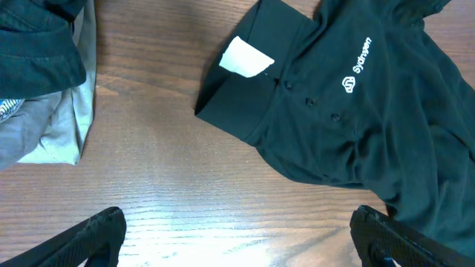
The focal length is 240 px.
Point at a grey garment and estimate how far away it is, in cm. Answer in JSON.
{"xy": [22, 129], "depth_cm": 19.9}
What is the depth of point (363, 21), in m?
0.363
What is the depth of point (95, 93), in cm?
26.7
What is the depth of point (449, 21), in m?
0.415
